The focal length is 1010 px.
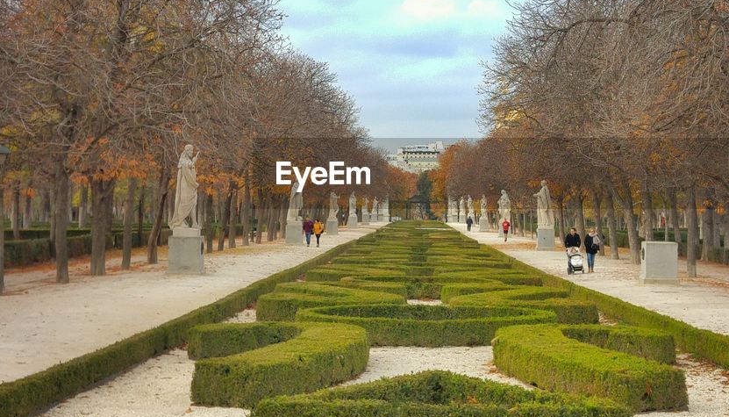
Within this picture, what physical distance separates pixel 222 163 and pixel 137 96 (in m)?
13.7

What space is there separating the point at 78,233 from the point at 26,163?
430 inches

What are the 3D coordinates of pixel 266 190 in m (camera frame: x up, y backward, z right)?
(0.92, -52.87, -5.10)

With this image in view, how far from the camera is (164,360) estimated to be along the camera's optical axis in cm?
1346

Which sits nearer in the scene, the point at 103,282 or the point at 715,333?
the point at 715,333

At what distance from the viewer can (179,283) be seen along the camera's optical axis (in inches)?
977

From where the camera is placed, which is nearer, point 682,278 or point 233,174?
point 682,278

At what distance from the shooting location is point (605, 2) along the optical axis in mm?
16900

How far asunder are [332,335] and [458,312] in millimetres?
3942

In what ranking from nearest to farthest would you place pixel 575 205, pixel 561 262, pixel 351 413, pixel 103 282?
pixel 351 413 → pixel 103 282 → pixel 561 262 → pixel 575 205

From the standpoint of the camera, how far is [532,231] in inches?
3112

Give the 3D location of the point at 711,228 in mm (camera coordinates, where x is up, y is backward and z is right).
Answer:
(-957, -46440, 16266)

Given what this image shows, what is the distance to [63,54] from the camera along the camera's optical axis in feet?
67.9

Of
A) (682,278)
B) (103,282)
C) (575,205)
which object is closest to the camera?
(103,282)

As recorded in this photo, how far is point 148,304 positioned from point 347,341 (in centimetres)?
846

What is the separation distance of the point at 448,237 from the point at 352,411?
5148 centimetres

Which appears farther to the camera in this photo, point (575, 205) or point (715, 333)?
point (575, 205)

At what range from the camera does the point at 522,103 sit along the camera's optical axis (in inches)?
1286

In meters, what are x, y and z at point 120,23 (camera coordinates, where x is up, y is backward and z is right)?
(4.35, -23.86, -5.71)

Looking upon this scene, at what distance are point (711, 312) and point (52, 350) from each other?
11.9 meters

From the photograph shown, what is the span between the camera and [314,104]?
50.1 metres

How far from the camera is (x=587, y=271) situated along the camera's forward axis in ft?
102

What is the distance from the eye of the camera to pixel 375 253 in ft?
114
